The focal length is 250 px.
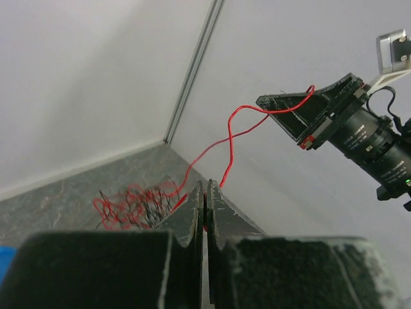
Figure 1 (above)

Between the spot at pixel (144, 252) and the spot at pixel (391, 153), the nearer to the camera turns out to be the spot at pixel (144, 252).
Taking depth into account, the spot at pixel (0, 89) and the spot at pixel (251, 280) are 25.1 in apart.
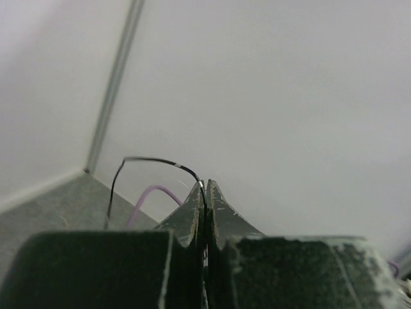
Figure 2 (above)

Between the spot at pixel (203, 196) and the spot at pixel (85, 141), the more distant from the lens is the spot at pixel (85, 141).
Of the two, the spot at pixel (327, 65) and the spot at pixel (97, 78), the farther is the spot at pixel (97, 78).
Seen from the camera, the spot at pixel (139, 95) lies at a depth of 32.6 in.
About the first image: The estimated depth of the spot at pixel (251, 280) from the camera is 1.2 in.
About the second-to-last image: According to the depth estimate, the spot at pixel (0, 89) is 19.4 in from the camera.
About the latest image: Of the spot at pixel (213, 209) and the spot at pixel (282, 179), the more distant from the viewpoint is the spot at pixel (282, 179).
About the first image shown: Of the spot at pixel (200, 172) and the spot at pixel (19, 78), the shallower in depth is the spot at pixel (19, 78).
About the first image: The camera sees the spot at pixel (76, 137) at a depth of 27.8 in.
